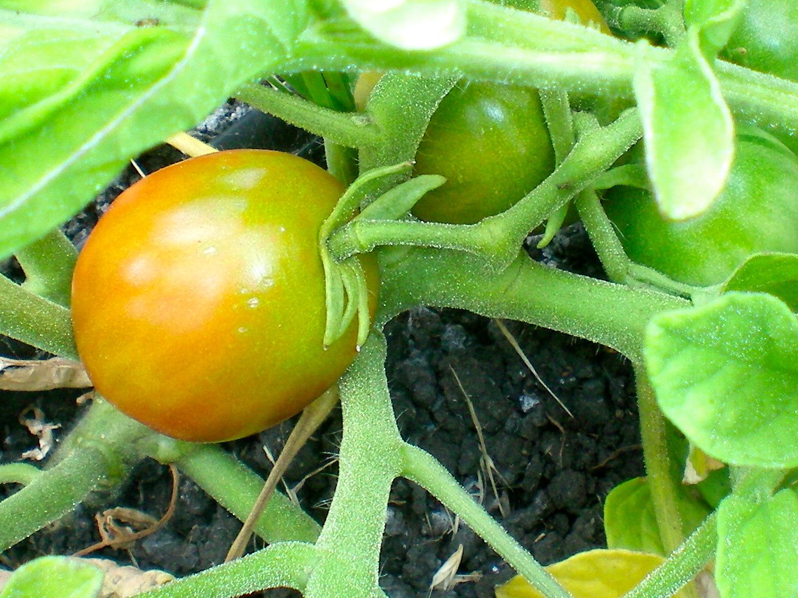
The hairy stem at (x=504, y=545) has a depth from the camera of 0.289 metres.
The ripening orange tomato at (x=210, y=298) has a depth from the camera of 0.286 metres.
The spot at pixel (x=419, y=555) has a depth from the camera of 0.370 metres.
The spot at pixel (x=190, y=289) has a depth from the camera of 0.287 metres.
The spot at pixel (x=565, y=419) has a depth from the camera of 0.380 metres.
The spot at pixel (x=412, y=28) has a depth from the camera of 0.186 metres.
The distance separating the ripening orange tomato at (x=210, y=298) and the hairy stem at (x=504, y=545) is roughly 0.075 metres.
